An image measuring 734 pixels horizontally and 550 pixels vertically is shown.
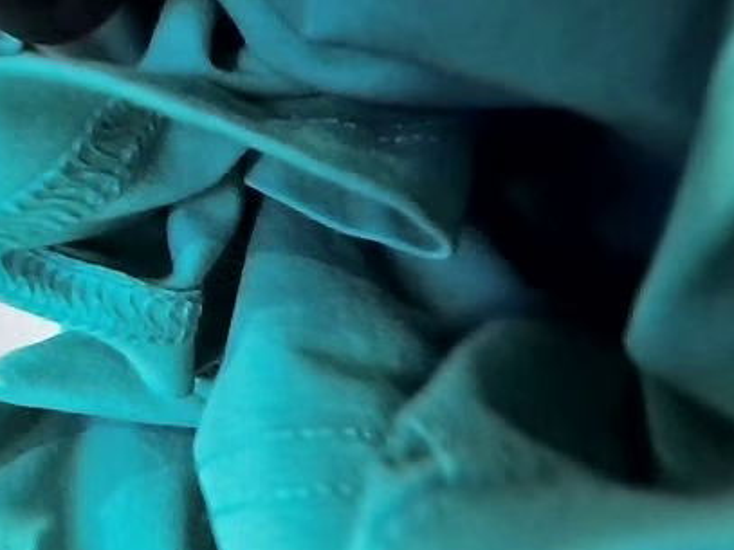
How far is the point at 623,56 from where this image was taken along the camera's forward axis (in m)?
0.078

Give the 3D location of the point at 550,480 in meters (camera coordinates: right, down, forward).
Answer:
(0.022, 0.025, 0.073)

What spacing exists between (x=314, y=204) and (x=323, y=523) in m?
0.048

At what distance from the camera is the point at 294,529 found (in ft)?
0.281

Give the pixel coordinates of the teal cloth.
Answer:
[352,368]

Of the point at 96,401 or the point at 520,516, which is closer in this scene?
the point at 520,516

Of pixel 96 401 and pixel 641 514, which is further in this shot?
pixel 96 401

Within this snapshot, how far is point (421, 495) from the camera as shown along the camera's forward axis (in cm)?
7.5

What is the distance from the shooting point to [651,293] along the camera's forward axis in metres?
0.076

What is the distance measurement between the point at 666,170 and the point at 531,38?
0.027 m

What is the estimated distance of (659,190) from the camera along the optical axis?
87mm

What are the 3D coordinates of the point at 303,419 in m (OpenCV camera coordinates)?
(-0.010, 0.022, 0.086)

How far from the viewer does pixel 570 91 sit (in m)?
0.080

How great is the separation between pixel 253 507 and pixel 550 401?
0.047 meters

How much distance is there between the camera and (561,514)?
6.9 centimetres

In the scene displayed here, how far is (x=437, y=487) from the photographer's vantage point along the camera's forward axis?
0.074 metres
